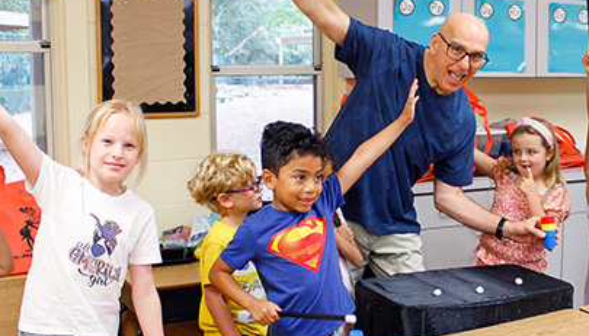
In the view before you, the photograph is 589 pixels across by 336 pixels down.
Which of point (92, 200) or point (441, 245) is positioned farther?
point (441, 245)

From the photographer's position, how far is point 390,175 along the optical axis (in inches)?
98.2

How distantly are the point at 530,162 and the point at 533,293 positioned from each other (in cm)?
80

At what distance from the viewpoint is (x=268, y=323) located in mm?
2003

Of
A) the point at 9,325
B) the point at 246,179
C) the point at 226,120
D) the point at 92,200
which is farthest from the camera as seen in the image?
the point at 226,120

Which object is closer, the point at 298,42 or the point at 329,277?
the point at 329,277

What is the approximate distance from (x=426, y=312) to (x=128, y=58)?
7.00ft

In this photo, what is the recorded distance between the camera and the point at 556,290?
7.89 feet

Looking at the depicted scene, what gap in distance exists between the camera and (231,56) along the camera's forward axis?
4.03 metres

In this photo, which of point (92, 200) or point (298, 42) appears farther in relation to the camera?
point (298, 42)

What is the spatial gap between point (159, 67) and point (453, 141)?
1740 millimetres

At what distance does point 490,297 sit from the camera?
2.31m

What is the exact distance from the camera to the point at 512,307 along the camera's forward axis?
2314 mm

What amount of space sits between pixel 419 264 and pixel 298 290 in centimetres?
67

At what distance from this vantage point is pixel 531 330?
2181mm

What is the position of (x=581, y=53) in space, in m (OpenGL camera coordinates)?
(1.71, 0.69, -4.42)

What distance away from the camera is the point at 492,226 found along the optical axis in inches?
109

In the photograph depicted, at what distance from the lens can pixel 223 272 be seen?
2.14m

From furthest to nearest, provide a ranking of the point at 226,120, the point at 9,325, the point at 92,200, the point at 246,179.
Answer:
the point at 226,120 → the point at 9,325 → the point at 246,179 → the point at 92,200

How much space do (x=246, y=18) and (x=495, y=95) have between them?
1.63m

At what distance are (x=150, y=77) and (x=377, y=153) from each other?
1.80 metres

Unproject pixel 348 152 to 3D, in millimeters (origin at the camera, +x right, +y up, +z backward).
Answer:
(173, 51, -2452)

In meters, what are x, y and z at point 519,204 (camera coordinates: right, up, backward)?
(0.91, -0.15, -3.03)
